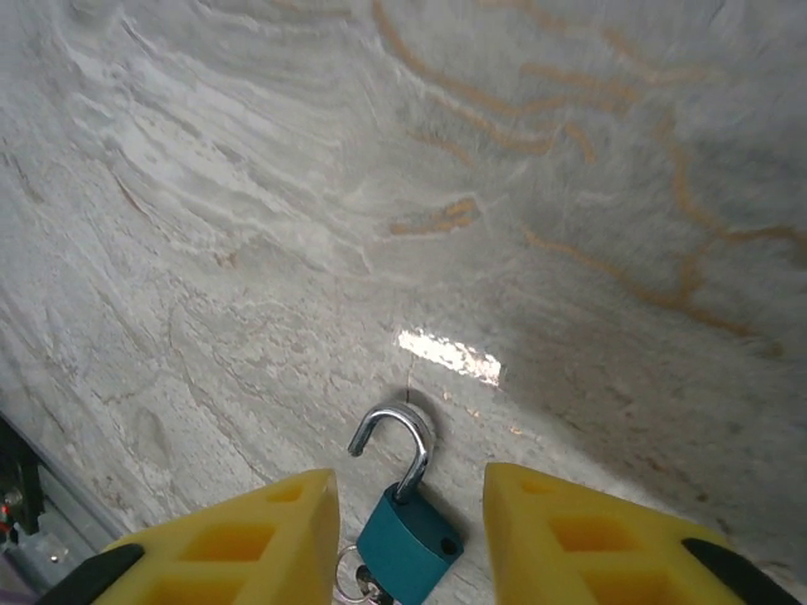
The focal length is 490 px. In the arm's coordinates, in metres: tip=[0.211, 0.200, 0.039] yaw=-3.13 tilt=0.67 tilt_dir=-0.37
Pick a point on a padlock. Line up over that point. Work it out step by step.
Padlock: at (407, 545)
Going straight down, the gripper lands at: (483, 431)
Error right in the picture ≈ -0.015 m
Error up in the picture ≈ -0.031 m
Picture right, in the arm's axes = (cos(yaw), sin(yaw)) = (cos(-3.13), sin(-3.13)) = (-1.000, -0.012)
Picture up, in the arm's axes = (-sin(yaw), cos(yaw)) = (0.012, -1.000)
Move = error right × picture right + error up × picture up = -0.015 × (-1.000, -0.012) + (-0.031) × (0.012, -1.000) = (0.015, 0.031) m
Target = tip + move = (0.211, 0.200) + (0.015, 0.031) = (0.226, 0.231) m
Length of the move = √(0.015² + 0.031²) = 0.034 m
Lined up to begin with (within 0.02 m)? 0.034 ≥ 0.02, so no
